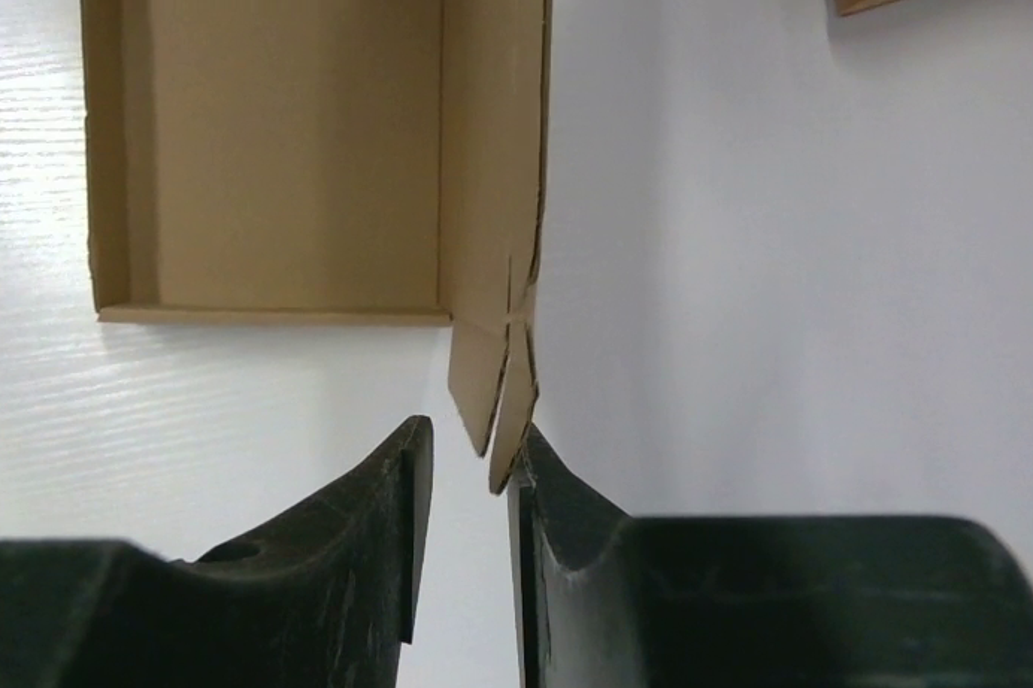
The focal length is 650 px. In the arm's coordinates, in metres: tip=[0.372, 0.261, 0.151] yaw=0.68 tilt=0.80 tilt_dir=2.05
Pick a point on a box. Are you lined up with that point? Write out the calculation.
Box: pixel (317, 127)
Spot straight below the gripper: (417, 366)
Error right in the picture: about -0.041 m
Error up in the picture: about 0.101 m
Picture right, in the arm's axes = (cos(yaw), sin(yaw)) = (cos(0.68), sin(0.68)) = (0.778, 0.629)
Picture up, in the arm's axes = (-sin(yaw), cos(yaw)) = (-0.629, 0.778)
Move = error right * picture right + error up * picture up = -0.041 * (0.778, 0.629) + 0.101 * (-0.629, 0.778) = (-0.095, 0.053) m
Target = tip + move = (0.372, 0.261) + (-0.095, 0.053) = (0.277, 0.314) m
Distance to move = sqrt((-0.095)^2 + 0.053^2) = 0.109 m
Lined up (within 0.02 m)? 0.109 >= 0.02, so no
